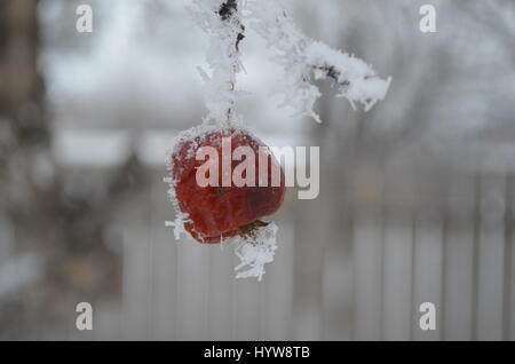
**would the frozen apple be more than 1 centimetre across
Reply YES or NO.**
YES

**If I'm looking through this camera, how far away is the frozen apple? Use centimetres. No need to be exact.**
About 23 centimetres

